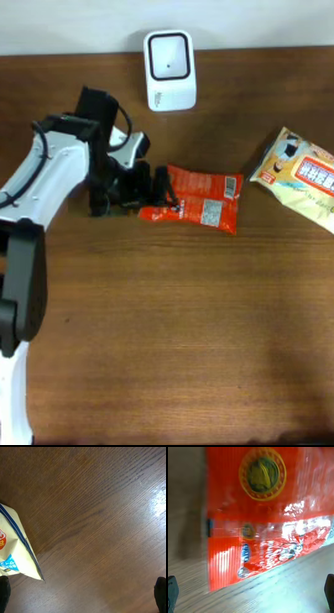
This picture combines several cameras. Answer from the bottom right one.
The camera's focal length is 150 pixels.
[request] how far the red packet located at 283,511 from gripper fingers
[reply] 0.053 metres in a straight line.
